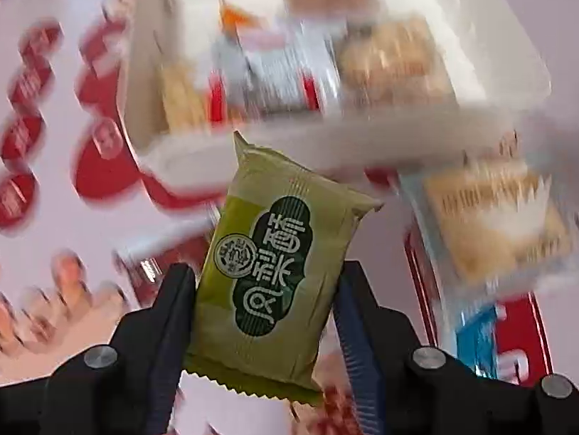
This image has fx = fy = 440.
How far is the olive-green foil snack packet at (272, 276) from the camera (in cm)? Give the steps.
Real size ≈ 6.3 cm
Endpoints: (237, 392), (306, 168)
Size in pixels = √((306 - 237)² + (392 - 168)²) = 234 px
Distance = focal length × real size / size in pixels = 440 × 6.3 / 234 = 11.8 cm
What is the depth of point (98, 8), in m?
0.469
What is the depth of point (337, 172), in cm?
33.9
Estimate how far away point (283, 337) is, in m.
0.107
